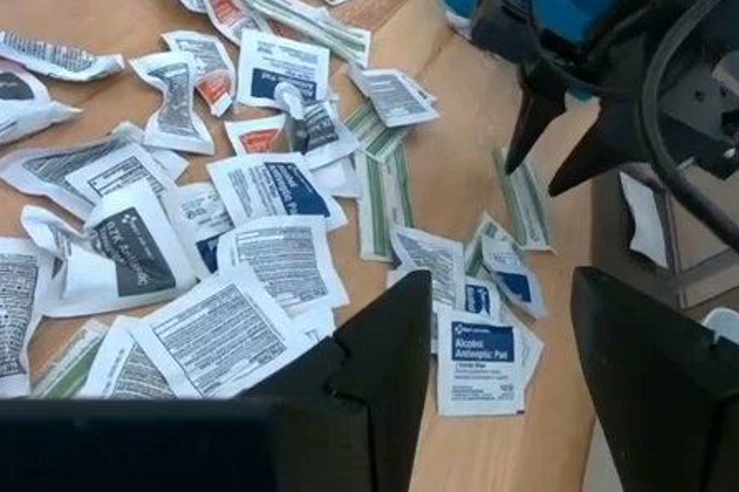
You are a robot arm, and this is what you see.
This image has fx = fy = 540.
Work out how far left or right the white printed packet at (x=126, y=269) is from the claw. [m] 0.136 left
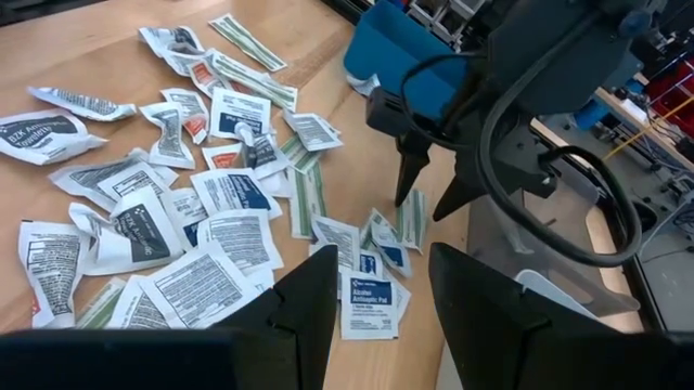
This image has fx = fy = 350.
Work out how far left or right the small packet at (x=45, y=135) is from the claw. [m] 0.200 left
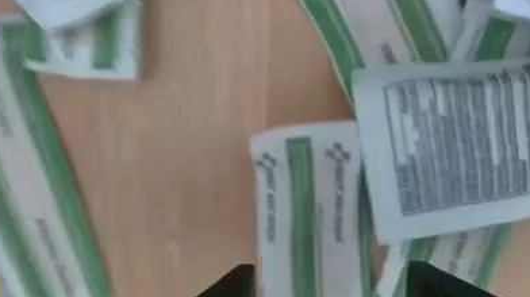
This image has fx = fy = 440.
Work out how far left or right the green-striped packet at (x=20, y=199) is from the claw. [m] 0.088 left
